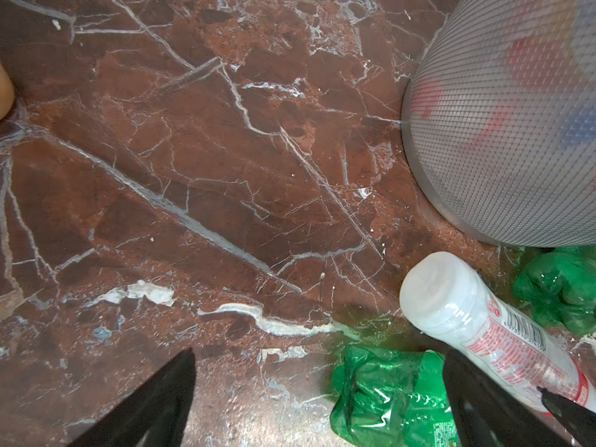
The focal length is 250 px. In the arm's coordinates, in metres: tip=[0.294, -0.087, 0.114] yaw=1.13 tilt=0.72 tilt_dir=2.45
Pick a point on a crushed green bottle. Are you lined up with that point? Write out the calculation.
Crushed green bottle: pixel (390, 410)
Going straight down, the gripper lands at: (287, 325)
Offset right in the image ≈ 0.059 m
Offset up in the image ≈ -0.042 m
Image right, in the arm's axes = (cos(yaw), sin(yaw)) = (cos(1.13), sin(1.13)) = (0.427, 0.904)
Image up, in the arm's axes = (-sin(yaw), cos(yaw)) = (-0.904, 0.427)
Move = offset right × image right + offset up × image up = 0.059 × (0.427, 0.904) + (-0.042) × (-0.904, 0.427) = (0.063, 0.035) m
Target = tip + move = (0.294, -0.087) + (0.063, 0.035) = (0.357, -0.052) m
Length of the move = √(0.063² + 0.035²) = 0.072 m
Lined up (within 0.02 m)? 0.072 ≥ 0.02, so no
